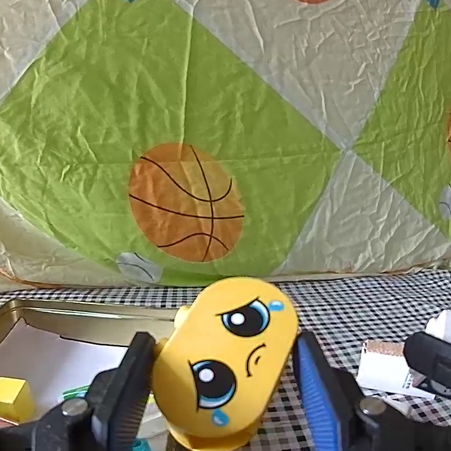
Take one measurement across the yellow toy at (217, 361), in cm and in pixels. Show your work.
Actual size ≈ 3.7 cm
Opposite edges: (168, 339), (275, 387)
Size in pixels = √((275 - 168)² + (387 - 339)²) = 117 px
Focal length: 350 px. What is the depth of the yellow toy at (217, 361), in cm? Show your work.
Depth = focal length · actual size / size in pixels = 350 · 3.7 / 117 = 11.1 cm
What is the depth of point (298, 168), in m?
0.467
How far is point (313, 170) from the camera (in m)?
0.473
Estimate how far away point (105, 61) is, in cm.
37.3
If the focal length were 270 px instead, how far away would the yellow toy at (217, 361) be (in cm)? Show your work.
Depth = focal length · actual size / size in pixels = 270 · 3.7 / 117 = 8.5 cm
